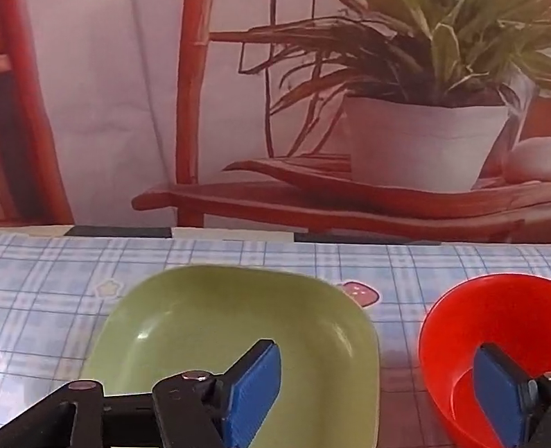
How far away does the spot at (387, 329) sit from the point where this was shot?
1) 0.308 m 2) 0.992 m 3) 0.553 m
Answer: 1
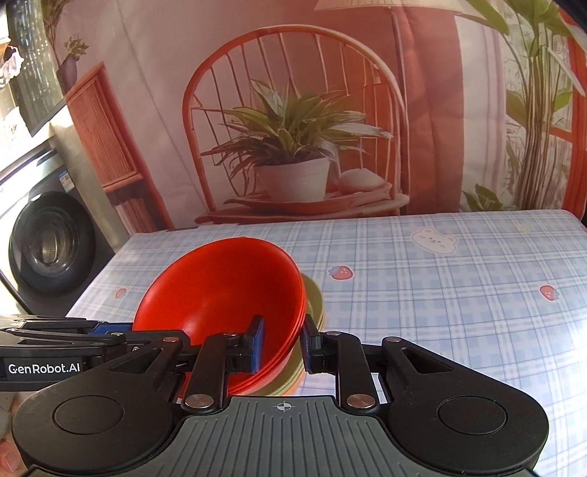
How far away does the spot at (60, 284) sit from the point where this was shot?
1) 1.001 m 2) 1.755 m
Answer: 1
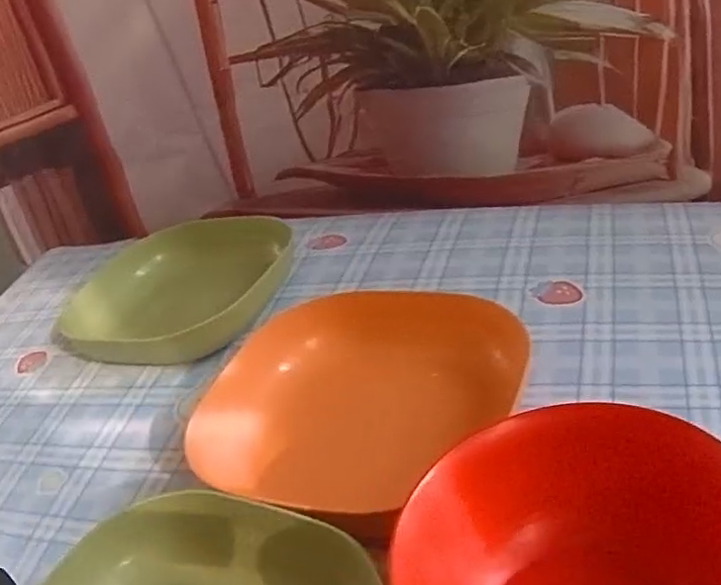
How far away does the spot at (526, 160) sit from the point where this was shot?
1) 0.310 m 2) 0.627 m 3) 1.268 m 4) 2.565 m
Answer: 2
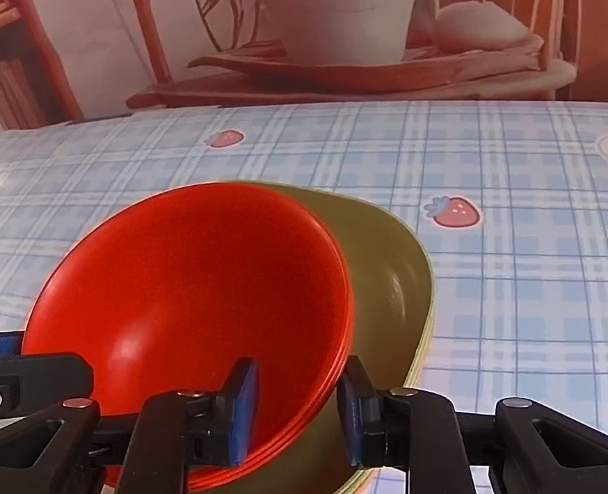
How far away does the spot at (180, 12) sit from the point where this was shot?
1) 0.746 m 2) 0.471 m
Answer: 2
